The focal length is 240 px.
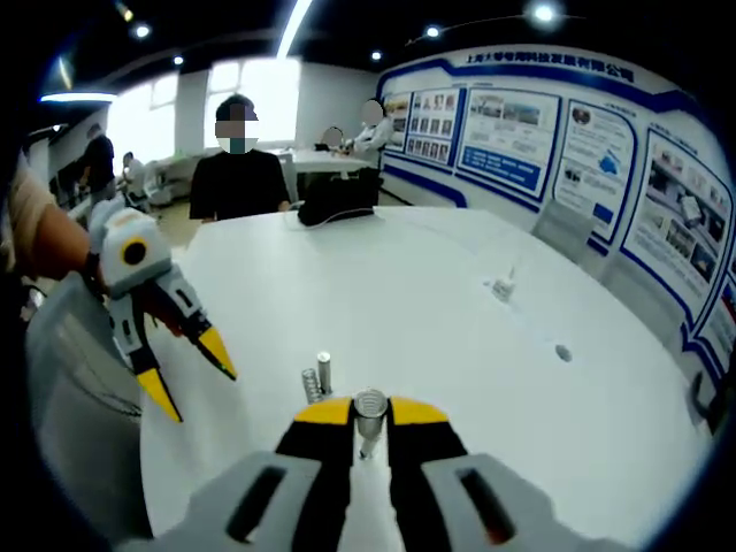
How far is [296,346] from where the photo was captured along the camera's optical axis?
280mm

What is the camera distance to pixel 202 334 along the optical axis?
6.55 inches

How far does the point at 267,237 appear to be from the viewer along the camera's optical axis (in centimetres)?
51.9

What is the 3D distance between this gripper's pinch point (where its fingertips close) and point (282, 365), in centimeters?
17.0

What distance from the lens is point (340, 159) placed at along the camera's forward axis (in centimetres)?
210.8

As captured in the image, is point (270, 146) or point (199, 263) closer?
point (199, 263)

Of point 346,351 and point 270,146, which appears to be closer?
point 346,351

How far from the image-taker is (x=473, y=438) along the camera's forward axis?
0.198 meters

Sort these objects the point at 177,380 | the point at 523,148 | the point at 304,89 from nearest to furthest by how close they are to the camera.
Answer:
the point at 177,380
the point at 523,148
the point at 304,89

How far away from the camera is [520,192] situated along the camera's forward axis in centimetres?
187.3

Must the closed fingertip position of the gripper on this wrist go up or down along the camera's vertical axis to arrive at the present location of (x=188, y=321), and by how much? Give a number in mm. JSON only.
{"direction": "up", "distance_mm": 30}

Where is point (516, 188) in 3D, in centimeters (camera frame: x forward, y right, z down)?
(189.2, 139.7, -93.3)

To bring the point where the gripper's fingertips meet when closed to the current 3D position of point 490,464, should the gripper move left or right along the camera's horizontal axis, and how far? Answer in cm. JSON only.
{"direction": "right", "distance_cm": 2.9}

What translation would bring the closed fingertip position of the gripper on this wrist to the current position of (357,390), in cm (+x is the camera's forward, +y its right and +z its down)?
(11.6, -2.0, 5.1)

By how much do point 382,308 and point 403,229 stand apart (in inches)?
13.78

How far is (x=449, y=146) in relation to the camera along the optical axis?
2.558 metres

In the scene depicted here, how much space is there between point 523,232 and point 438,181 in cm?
237.9

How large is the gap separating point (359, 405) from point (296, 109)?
15.393 feet

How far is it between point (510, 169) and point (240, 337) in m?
2.532

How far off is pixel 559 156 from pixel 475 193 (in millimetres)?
1125

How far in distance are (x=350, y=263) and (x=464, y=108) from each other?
2.864 m

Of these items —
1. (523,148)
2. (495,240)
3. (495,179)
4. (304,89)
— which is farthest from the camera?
(304,89)

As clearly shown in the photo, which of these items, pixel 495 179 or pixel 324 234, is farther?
pixel 495 179

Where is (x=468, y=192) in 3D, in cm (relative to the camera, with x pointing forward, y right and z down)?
(249.3, 111.7, -106.5)

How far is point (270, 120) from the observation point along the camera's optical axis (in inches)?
127.42

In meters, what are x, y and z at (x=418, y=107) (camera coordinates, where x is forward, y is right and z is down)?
(2.838, 0.685, -2.630)

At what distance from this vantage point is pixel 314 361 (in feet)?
0.873
